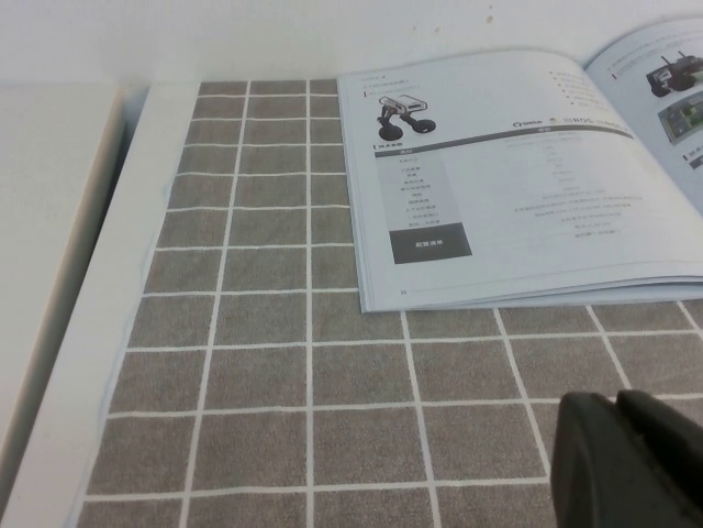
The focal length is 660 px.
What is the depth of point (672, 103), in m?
0.50
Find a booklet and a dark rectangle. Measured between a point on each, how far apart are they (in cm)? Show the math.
Booklet: pixel (521, 178), depth ≈ 43.2 cm
Dark rectangle: pixel (450, 241), depth ≈ 39.0 cm
Gap in the image plane ≈ 6.7 cm
Depth gap = 43.2 - 39.0 = 4.2 cm
Total distance = √(gap in the image plane² + depth gap²) = √(6.7² + 4.2²) = 7.9 cm
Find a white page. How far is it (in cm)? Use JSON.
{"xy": [665, 116], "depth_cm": 49.4}
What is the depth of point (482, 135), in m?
0.48
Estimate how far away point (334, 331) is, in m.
0.34
